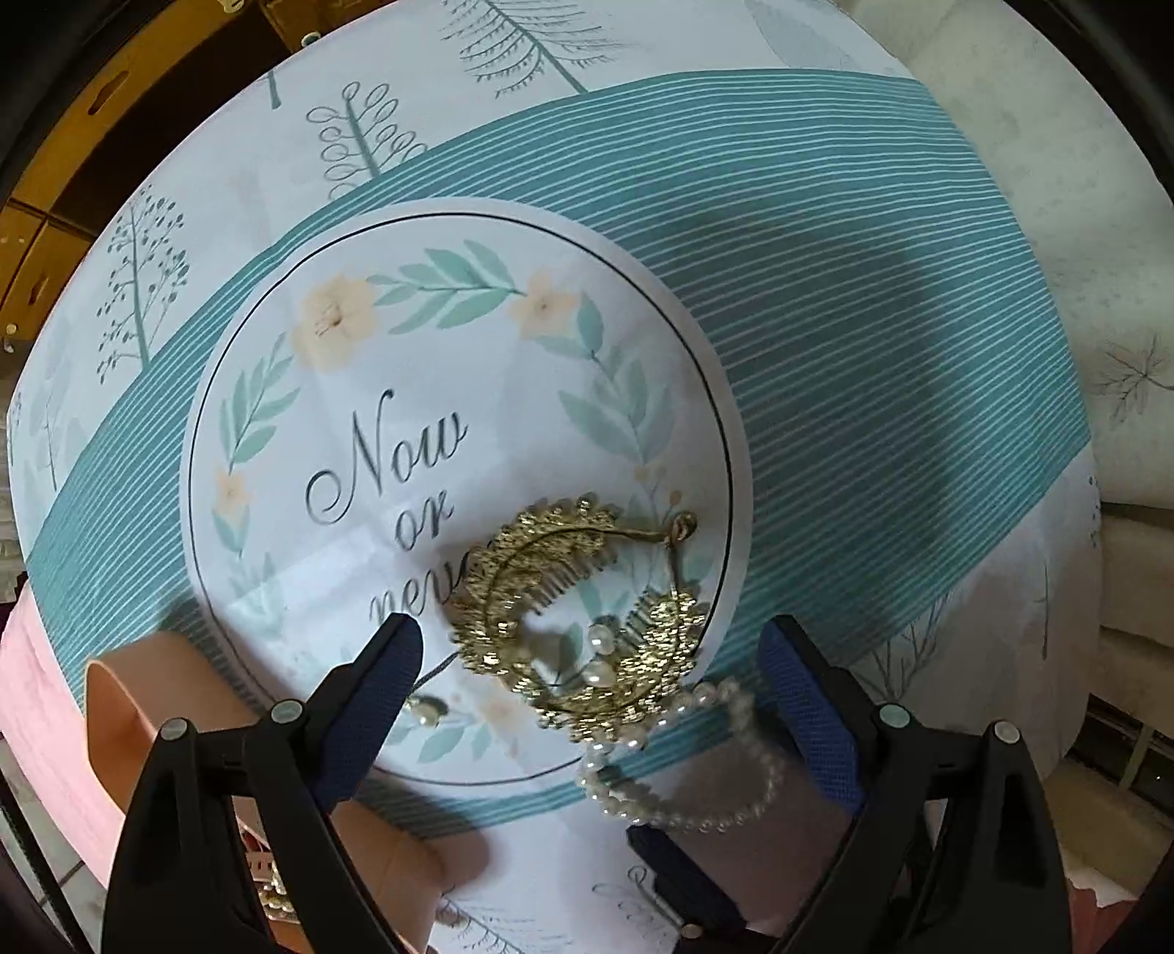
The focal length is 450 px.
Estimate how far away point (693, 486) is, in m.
0.128
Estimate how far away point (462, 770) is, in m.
0.134
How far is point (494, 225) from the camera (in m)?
0.120
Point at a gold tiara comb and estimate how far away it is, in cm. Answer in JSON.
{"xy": [552, 548], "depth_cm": 12.7}
